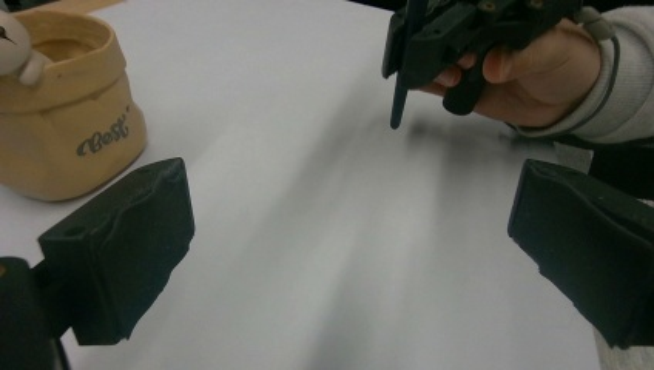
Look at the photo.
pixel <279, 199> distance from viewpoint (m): 0.22
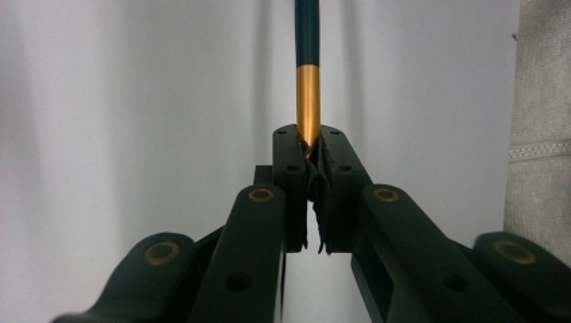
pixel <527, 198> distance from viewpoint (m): 0.19
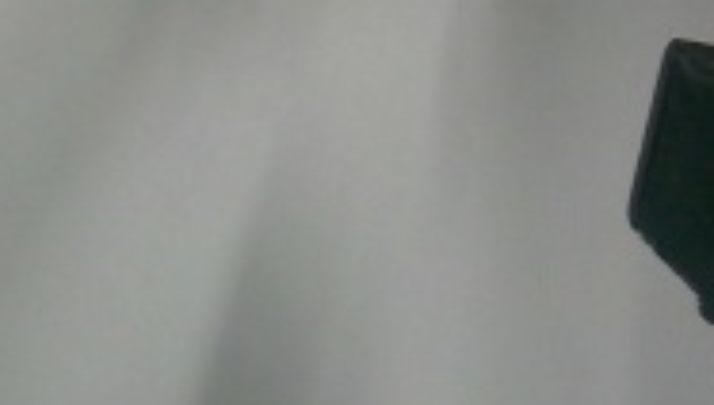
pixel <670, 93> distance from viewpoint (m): 0.09
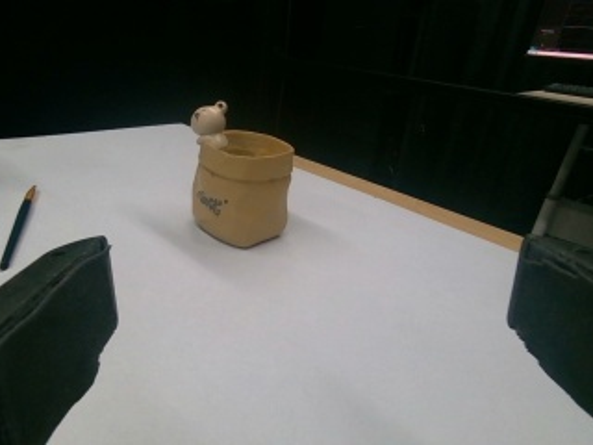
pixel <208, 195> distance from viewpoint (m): 0.32
